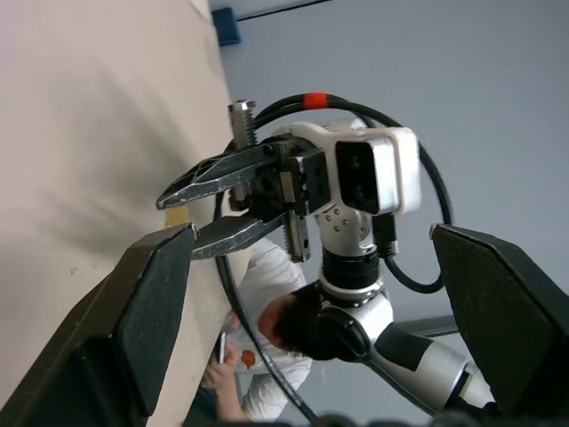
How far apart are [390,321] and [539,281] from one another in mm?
313

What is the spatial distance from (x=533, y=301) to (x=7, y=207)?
176 mm

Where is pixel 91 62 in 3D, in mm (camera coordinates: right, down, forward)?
(-122, -96, 217)

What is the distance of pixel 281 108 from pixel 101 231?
0.132 meters

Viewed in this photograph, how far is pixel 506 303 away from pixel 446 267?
0.089 ft

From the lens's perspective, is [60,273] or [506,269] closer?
[506,269]

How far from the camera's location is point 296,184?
19.7 cm

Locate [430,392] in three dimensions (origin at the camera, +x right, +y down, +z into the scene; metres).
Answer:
(0.134, 0.165, 0.324)

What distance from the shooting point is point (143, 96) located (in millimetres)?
283

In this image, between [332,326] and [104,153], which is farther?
[332,326]

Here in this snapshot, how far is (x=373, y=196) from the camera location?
0.601 feet

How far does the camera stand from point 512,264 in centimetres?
7.1

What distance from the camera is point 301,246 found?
0.211 m

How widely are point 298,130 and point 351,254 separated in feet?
0.459

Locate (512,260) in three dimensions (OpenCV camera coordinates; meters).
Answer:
(0.047, 0.009, 0.073)

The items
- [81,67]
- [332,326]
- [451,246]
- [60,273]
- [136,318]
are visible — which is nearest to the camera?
[136,318]

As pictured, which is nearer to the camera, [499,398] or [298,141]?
[499,398]

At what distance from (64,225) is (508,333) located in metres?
0.182

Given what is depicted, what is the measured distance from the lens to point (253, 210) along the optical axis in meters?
0.209

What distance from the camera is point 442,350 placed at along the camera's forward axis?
341mm

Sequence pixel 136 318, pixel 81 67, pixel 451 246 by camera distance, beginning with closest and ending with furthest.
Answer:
pixel 136 318
pixel 451 246
pixel 81 67

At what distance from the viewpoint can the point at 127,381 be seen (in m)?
0.063

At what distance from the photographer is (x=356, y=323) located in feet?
1.127
